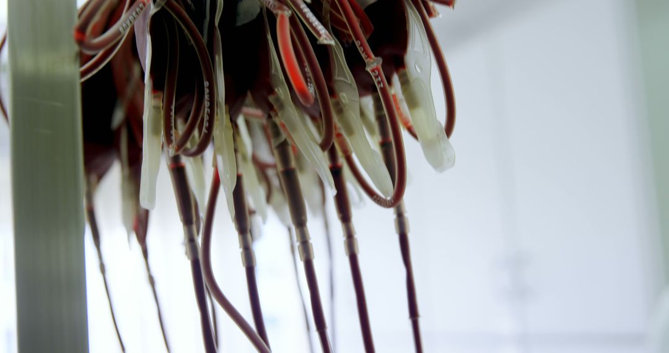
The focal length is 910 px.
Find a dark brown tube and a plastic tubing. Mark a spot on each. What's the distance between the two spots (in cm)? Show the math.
Dark brown tube: at (248, 254), depth ≈ 40.8 cm
Plastic tubing: at (317, 83), depth ≈ 36.7 cm
Gap across the image ≈ 7.9 cm
Depth gap = 40.8 - 36.7 = 4.1 cm
Straight-line distance = sqrt(gap across the image^2 + depth gap^2) = sqrt(7.9^2 + 4.1^2) = 8.9 cm
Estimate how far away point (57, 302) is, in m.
0.274
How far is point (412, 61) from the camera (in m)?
0.391
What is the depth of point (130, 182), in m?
0.447
